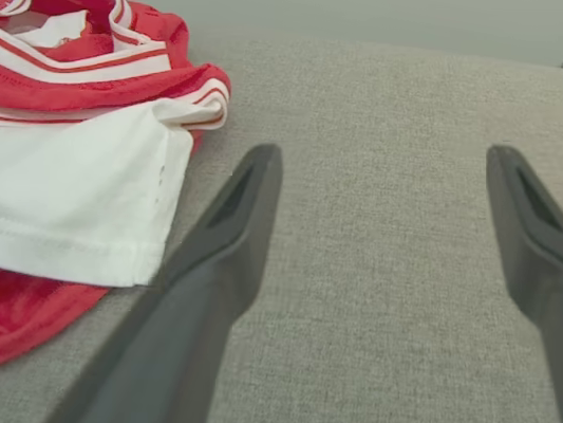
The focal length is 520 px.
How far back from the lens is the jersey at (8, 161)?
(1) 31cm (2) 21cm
(2)

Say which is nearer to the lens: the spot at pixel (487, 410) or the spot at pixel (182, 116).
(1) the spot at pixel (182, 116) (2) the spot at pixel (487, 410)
(2)

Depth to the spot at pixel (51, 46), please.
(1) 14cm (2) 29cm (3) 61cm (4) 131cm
(2)

